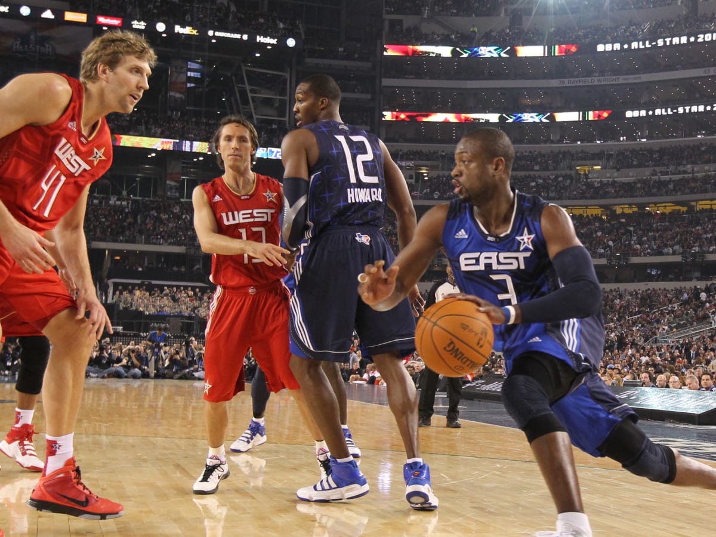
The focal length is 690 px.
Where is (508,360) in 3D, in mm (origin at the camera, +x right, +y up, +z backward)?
(660, -404, -3012)

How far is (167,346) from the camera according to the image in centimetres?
2262

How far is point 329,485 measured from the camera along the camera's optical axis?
3.78m

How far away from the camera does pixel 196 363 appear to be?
20703 millimetres

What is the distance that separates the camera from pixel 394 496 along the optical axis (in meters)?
3.94

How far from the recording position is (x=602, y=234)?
41719mm

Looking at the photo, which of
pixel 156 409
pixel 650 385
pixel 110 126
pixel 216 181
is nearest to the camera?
pixel 216 181

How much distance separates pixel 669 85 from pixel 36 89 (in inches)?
1882

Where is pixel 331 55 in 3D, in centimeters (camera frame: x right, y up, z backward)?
(-158, 1268, -4091)

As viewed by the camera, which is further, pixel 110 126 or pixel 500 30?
pixel 500 30

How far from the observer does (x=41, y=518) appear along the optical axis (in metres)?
3.26

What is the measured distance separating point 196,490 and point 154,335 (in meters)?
20.1

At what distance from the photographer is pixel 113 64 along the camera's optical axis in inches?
132

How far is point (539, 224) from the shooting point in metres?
3.04

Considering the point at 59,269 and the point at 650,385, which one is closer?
the point at 59,269

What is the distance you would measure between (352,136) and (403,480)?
2.21 metres

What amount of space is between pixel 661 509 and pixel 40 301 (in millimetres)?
3414

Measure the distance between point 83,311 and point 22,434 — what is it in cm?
199

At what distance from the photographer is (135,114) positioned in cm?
3806

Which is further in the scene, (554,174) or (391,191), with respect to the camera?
(554,174)

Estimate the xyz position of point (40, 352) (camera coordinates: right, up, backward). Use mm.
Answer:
(-2304, -608, -4988)

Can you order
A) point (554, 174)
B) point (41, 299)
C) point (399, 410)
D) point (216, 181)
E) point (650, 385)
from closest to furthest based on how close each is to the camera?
point (41, 299)
point (399, 410)
point (216, 181)
point (650, 385)
point (554, 174)

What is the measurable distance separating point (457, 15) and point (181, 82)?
837 inches
